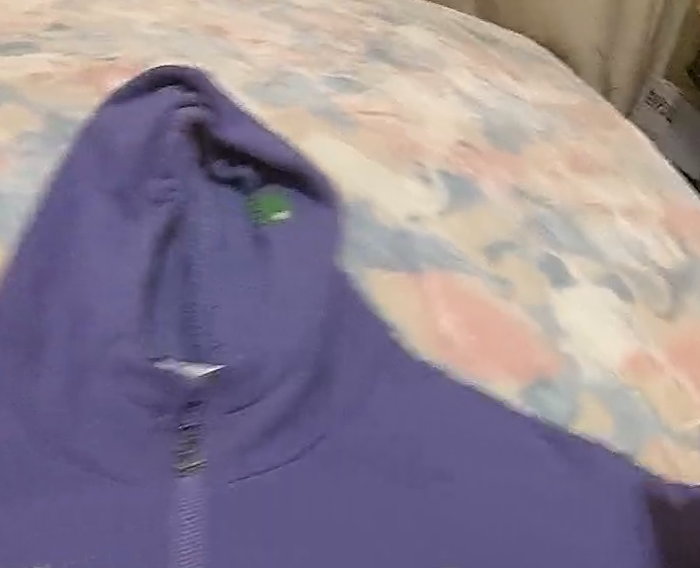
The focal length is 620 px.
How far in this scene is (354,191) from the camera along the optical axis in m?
0.497

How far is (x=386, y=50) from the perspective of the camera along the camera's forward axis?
824 millimetres

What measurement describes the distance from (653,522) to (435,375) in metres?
0.151

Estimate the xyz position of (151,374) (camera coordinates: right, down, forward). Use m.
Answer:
(-0.093, 0.041, 0.281)

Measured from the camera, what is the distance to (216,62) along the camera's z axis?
65.8cm

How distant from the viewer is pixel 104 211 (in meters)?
0.358

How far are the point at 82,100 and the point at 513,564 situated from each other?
50.4cm

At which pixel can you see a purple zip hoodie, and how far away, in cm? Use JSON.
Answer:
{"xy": [181, 499], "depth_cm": 24.1}

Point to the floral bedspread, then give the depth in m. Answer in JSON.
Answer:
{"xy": [515, 196], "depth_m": 0.573}

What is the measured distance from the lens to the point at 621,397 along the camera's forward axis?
1.296 ft

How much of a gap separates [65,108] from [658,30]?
3.993 ft

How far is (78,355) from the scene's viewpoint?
10.84 inches

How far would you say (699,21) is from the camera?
112.0 centimetres

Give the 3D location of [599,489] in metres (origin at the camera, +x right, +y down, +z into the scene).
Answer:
(0.139, 0.104, 0.308)

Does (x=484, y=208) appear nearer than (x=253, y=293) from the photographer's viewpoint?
No

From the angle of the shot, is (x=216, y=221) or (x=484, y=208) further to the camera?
(x=484, y=208)

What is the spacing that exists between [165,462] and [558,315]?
1.008 feet

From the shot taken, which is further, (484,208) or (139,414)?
(484,208)

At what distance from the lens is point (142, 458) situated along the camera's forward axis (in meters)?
0.254
